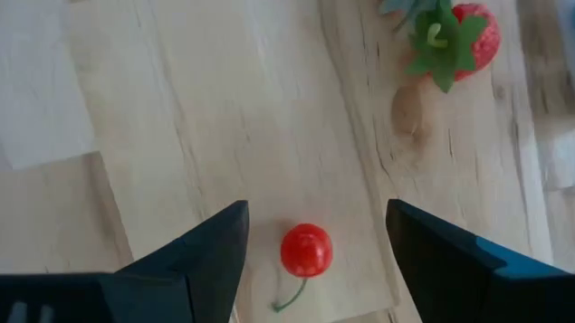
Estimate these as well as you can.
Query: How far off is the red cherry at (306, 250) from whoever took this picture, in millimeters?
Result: 134 mm
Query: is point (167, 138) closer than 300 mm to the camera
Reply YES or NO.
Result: YES
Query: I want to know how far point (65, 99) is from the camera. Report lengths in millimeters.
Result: 145 mm
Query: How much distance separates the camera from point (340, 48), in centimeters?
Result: 14.5 cm
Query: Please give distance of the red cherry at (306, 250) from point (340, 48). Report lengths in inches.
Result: 3.9 in
